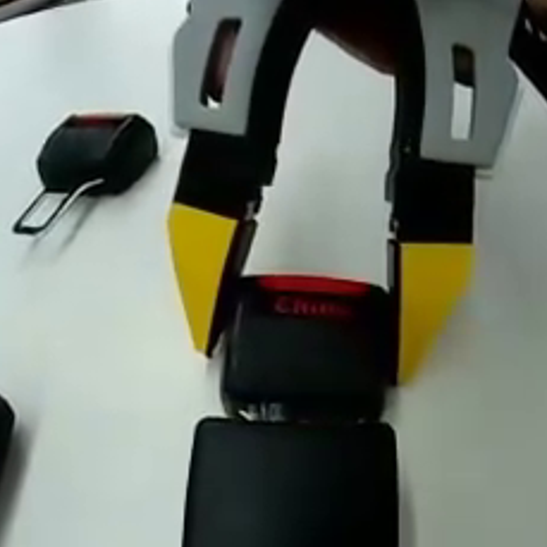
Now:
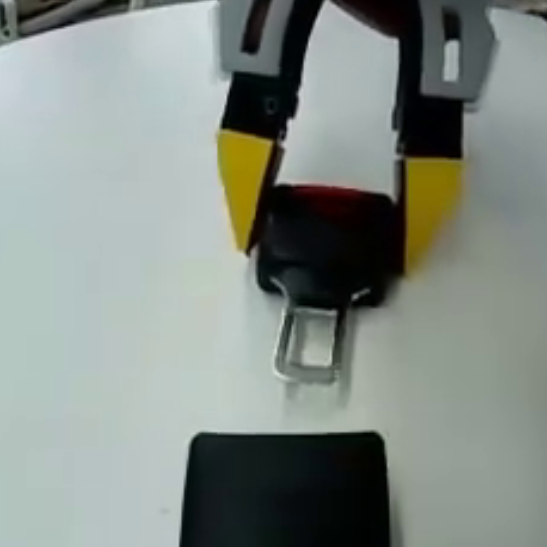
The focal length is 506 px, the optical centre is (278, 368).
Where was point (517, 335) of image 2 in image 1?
hidden
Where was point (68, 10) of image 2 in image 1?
[31, 0]
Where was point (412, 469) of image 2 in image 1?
[51, 406]
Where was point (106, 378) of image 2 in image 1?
out of view
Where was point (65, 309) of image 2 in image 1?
out of view
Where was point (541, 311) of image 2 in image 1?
hidden
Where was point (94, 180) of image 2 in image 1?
out of view
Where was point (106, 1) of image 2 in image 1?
out of view
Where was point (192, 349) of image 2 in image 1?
out of view
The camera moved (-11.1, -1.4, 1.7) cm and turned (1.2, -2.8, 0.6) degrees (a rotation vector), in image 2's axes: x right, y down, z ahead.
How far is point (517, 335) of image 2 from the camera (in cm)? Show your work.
In image 1: hidden, so can't triangulate
Depth ≈ 17.6 cm
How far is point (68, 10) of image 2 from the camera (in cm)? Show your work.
In image 1: (31, 0)
Lens distortion: too large to triangulate
Depth ≈ 175.5 cm
